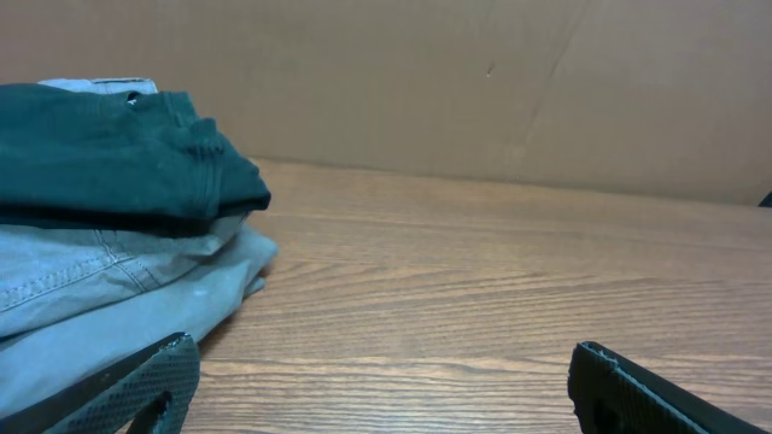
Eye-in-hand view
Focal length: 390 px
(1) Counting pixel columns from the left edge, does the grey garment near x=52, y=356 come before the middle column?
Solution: Yes.
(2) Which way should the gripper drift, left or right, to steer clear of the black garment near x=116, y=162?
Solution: Right.
